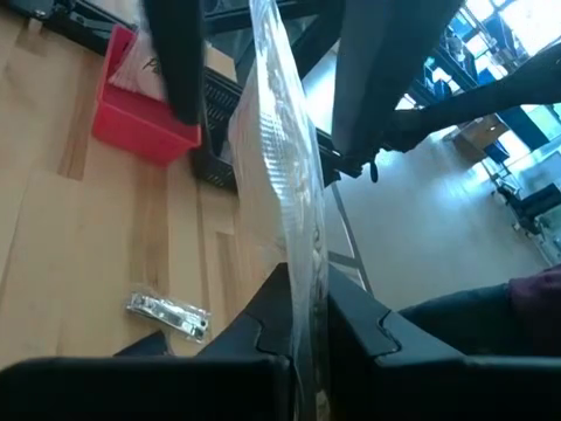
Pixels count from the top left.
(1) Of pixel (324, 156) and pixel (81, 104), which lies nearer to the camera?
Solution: Pixel (81, 104).
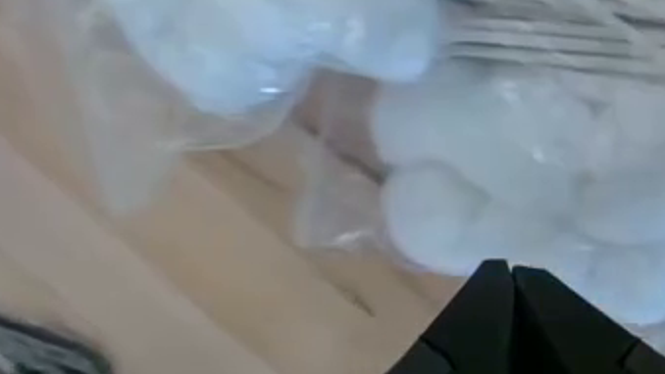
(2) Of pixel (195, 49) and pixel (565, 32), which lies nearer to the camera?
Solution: Pixel (565, 32).
